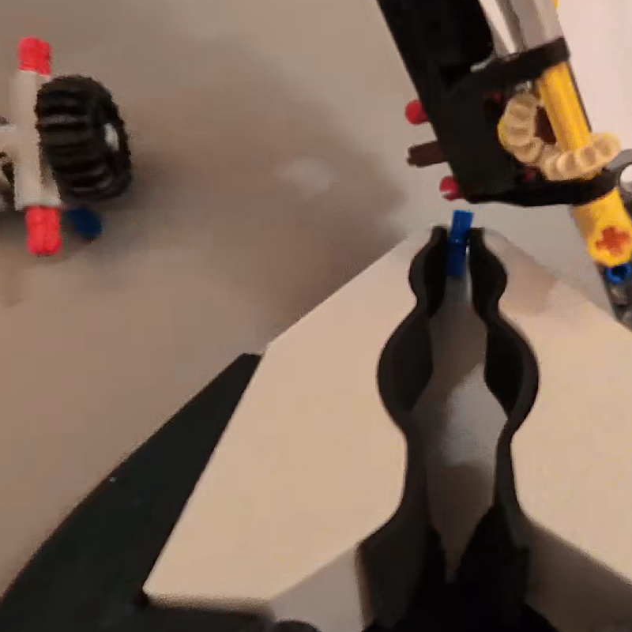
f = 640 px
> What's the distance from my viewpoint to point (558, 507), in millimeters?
around 68 millimeters
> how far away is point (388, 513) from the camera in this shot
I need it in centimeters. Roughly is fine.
around 7 centimeters
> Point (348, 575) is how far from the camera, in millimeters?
around 69 millimeters
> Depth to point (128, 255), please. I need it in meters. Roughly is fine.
around 0.14 meters
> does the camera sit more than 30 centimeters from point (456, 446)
no
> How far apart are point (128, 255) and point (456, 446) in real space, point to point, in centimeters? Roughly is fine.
around 8 centimeters
